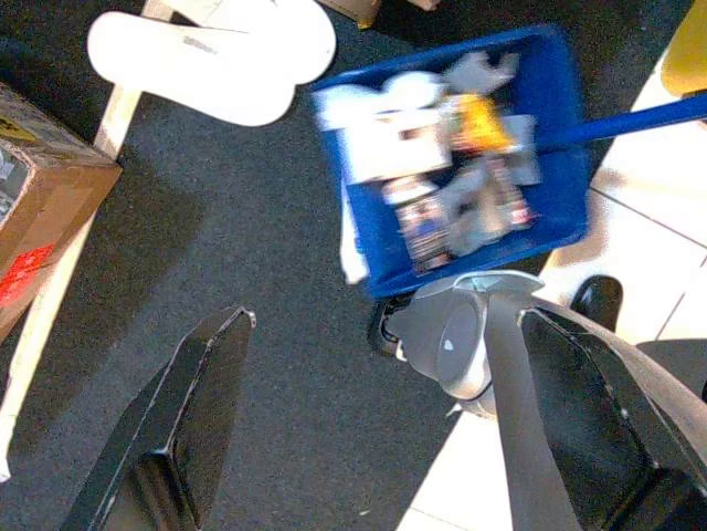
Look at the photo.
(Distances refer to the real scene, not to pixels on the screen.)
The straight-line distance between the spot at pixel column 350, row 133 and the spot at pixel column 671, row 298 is fifty-eight centimetres.
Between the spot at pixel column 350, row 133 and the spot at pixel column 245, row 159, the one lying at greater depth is the spot at pixel column 245, row 159.
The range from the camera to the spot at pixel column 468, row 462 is seventy-four centimetres.
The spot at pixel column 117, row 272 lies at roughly sixty-five centimetres from the camera.
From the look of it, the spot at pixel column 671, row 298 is seventy-one centimetres from the camera.
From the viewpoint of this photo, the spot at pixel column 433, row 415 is seventy-two centimetres away.
